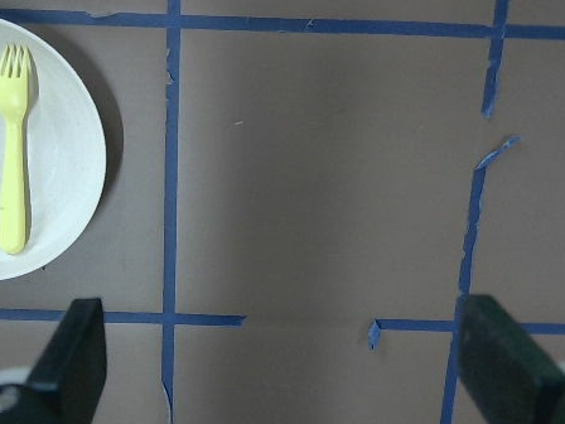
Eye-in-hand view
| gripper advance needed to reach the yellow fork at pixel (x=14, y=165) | 279 mm |
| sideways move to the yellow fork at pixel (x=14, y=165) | left by 184 mm |
